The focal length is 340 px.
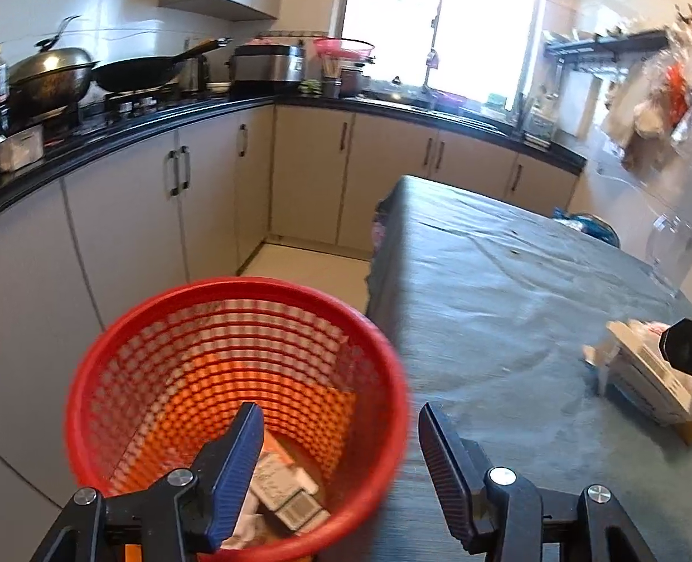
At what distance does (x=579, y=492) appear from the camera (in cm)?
14.0

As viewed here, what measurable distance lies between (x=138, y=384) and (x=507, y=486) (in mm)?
249

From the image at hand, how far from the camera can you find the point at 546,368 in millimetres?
234

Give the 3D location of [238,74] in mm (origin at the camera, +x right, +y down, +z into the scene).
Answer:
(-483, -971, 1323)

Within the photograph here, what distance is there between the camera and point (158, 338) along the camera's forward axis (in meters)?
0.231

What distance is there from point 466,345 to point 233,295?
183 mm

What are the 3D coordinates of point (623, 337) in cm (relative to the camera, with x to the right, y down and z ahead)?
(21.7, 3.6, 20.0)

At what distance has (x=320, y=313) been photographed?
253 millimetres

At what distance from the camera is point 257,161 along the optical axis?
1375 millimetres

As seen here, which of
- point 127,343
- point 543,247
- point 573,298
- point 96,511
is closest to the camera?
point 96,511

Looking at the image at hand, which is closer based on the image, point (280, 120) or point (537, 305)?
point (537, 305)

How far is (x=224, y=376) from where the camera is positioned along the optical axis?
0.944 ft

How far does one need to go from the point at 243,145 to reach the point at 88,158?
0.764 meters

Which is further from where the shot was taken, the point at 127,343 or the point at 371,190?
the point at 371,190

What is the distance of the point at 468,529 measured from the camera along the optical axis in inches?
2.31

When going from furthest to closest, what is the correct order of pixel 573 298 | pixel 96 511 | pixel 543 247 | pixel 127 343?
pixel 543 247 → pixel 573 298 → pixel 127 343 → pixel 96 511

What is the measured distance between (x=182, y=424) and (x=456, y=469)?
0.273 meters

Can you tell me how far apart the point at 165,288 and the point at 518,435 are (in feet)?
3.167

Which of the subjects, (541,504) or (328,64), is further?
(328,64)

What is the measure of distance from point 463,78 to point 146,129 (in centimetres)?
176.3

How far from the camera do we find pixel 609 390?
22.1 cm

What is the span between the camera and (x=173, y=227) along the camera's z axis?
0.878 meters

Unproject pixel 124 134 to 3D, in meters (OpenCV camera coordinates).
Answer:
(-0.467, -0.329, 0.574)
